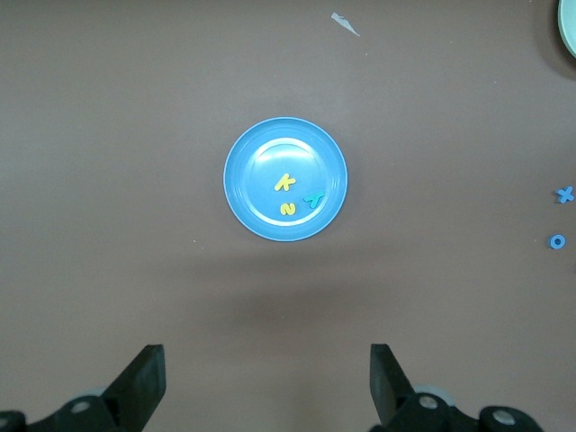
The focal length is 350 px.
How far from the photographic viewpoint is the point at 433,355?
618mm

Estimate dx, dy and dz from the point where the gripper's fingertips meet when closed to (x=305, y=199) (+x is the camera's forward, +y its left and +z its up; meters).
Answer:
(0.411, -0.035, 0.096)

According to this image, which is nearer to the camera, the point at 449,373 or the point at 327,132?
the point at 327,132

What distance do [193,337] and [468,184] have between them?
53.9cm

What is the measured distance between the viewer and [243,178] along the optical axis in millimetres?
567

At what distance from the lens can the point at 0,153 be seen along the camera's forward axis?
57.0 cm

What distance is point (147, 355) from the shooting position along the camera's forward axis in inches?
5.39

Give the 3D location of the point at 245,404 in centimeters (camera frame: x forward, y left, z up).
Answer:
(62.7, 8.2, -33.4)

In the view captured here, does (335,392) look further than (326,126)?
Yes

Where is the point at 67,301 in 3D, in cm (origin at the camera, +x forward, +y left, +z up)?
(60.1, 38.8, -14.1)

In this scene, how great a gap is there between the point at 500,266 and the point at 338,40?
1.540ft

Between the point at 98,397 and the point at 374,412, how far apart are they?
0.637m

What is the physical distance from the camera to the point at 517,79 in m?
0.562

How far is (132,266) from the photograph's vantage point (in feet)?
1.951

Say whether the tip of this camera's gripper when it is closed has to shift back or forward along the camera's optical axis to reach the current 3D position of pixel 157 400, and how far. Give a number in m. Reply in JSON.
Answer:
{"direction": "back", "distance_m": 0.024}

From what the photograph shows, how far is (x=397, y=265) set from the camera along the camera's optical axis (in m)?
0.598

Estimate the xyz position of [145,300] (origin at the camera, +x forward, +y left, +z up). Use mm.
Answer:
(602, 252, -139)

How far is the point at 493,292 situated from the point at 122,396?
0.644 m

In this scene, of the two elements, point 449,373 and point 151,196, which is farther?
point 449,373

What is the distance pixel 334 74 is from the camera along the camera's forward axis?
56.0 cm

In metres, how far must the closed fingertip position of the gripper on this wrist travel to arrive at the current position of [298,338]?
0.472

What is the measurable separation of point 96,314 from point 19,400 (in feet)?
0.713

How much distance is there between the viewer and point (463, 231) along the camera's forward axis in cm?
59.2

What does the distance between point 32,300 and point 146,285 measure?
7.91 inches

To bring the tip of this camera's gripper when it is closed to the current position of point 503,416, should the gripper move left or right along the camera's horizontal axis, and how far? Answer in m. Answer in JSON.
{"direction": "right", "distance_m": 0.069}
